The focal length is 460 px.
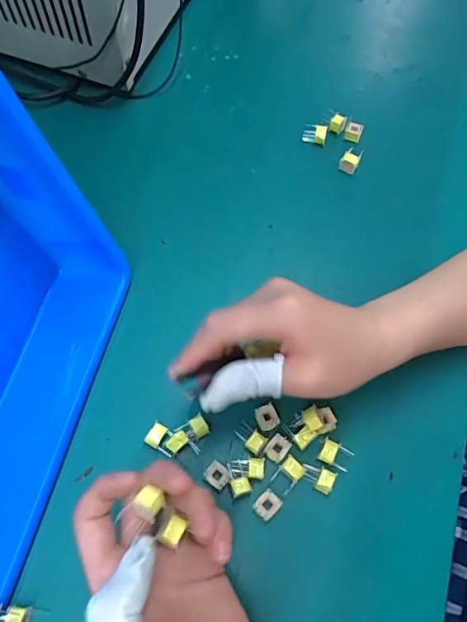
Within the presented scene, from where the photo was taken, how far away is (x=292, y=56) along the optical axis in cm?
54.6

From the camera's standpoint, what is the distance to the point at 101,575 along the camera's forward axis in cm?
23.2

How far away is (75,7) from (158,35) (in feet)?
0.268

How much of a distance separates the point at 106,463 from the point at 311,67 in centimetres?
45.8

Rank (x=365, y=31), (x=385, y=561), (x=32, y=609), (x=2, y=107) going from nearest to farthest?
(x=2, y=107) < (x=32, y=609) < (x=385, y=561) < (x=365, y=31)

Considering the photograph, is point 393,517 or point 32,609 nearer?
point 32,609

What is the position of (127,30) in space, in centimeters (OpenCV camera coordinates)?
(-9.8, -26.1, 42.8)

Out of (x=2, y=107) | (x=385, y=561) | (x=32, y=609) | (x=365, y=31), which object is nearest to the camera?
(x=2, y=107)

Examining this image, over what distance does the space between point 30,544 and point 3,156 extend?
0.246 metres

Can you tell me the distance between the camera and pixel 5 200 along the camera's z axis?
31.8 cm

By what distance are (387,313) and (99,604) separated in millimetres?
228

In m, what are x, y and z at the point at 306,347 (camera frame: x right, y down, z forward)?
(0.042, 0.021, 0.262)

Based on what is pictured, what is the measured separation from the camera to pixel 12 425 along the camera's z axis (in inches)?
13.12

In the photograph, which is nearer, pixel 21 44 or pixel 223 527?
pixel 223 527

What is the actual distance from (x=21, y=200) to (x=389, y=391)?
11.82 inches

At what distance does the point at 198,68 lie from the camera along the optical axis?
0.516m

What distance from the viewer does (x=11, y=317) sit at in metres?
0.339

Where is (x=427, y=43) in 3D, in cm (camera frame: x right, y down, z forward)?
(22.7, -31.3, 53.9)

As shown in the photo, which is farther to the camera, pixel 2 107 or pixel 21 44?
pixel 21 44

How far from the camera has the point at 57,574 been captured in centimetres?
30.1

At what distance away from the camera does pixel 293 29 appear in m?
0.594

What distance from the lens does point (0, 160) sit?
0.281m
